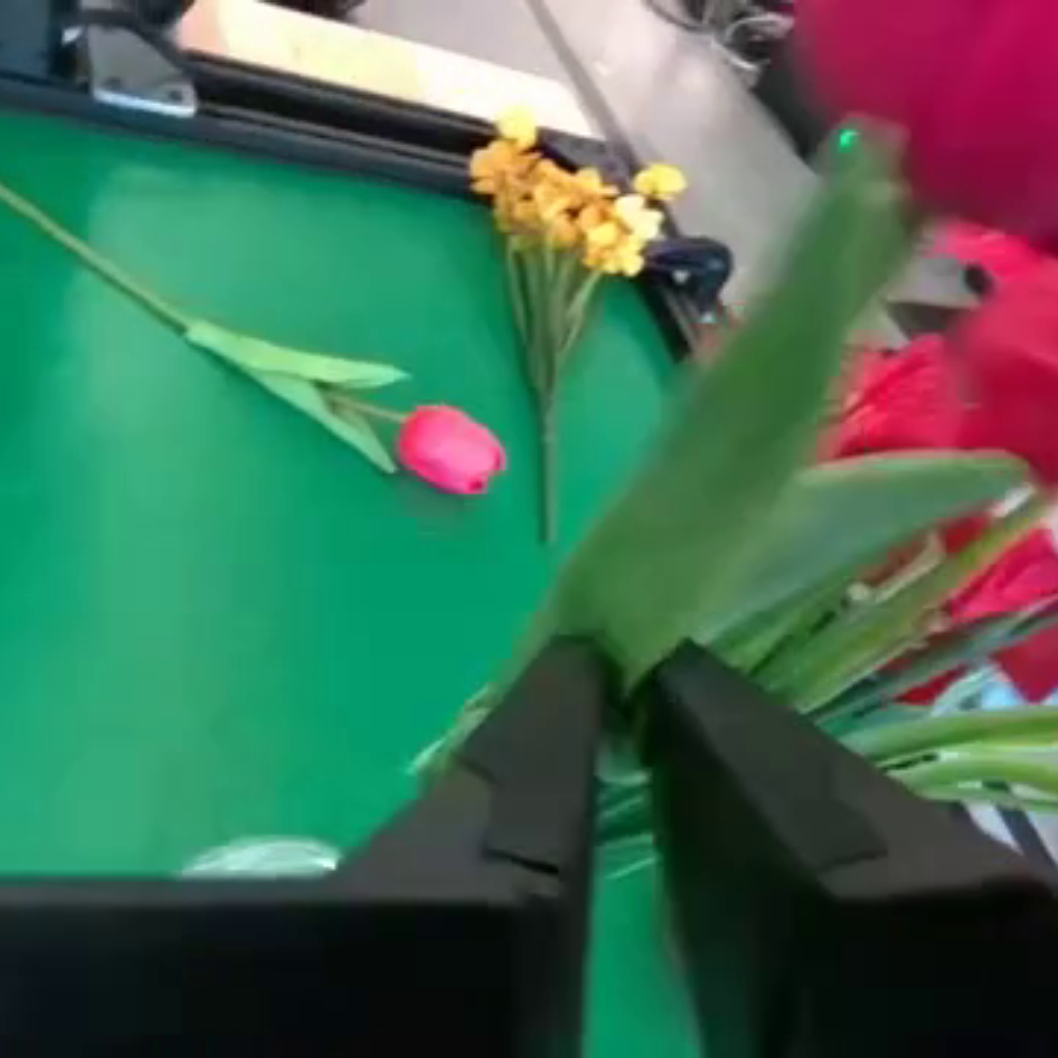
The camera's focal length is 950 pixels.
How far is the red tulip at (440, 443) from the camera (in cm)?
43.8
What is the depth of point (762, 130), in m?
3.465
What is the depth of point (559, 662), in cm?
9.4
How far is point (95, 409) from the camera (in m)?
0.397
